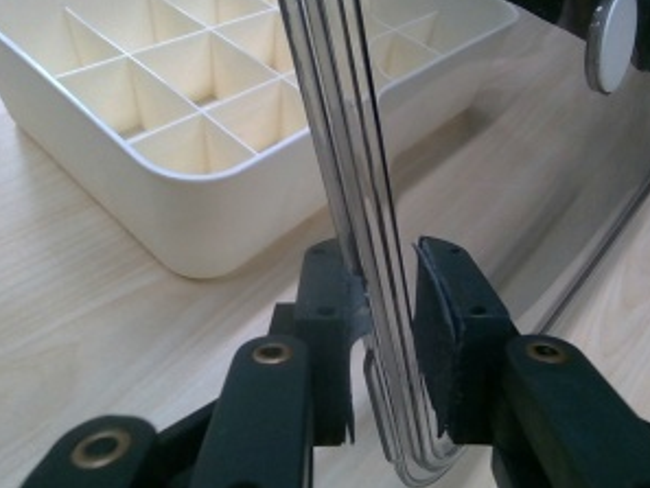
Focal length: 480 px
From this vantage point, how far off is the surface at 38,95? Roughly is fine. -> I'd estimate 22 centimeters.
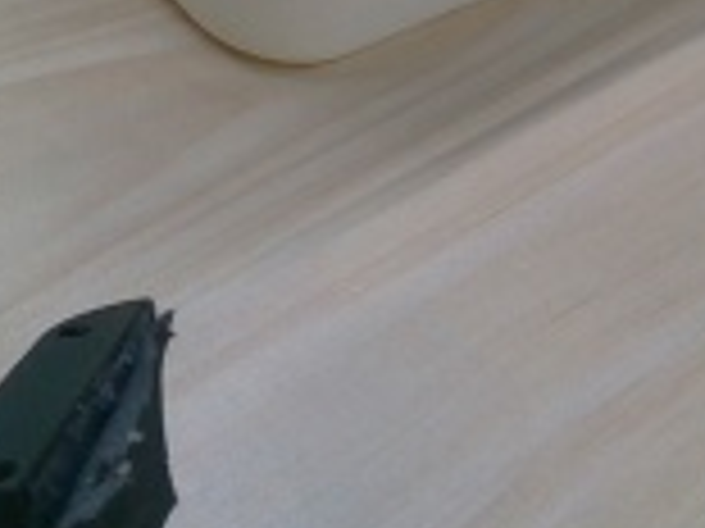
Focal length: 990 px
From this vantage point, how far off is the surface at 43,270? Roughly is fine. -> I'd estimate 17 centimeters.
